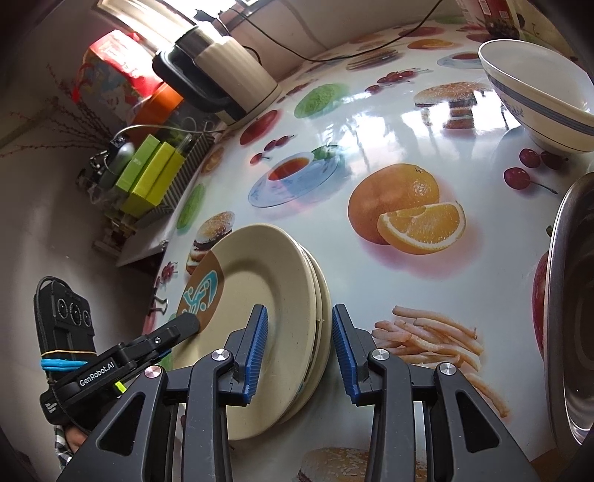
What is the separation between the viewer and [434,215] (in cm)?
11.7

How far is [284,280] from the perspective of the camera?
128 millimetres

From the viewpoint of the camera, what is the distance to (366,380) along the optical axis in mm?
66

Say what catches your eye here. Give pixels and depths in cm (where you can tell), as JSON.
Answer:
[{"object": "steel bowl", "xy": [572, 297]}, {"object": "kettle", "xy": [227, 74], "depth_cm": 30.5}]

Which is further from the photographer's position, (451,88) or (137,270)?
(137,270)

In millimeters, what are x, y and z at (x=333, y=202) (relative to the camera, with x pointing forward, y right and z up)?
(169, 28, 38)

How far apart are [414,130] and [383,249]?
0.109 meters

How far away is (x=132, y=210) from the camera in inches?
20.84

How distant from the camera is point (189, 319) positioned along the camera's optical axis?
166 millimetres

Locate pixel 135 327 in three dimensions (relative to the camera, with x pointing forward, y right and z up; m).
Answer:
(0.833, -0.750, -0.348)

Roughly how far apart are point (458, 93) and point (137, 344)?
33.8 centimetres

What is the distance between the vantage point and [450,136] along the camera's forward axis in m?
0.126

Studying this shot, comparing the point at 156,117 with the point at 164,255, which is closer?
the point at 164,255

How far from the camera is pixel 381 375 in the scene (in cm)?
6.8

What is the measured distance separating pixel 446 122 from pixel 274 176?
0.584 ft

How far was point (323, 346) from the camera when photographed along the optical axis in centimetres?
10.5

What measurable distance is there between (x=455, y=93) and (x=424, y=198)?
0.135 metres

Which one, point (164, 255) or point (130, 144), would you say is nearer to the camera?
point (164, 255)
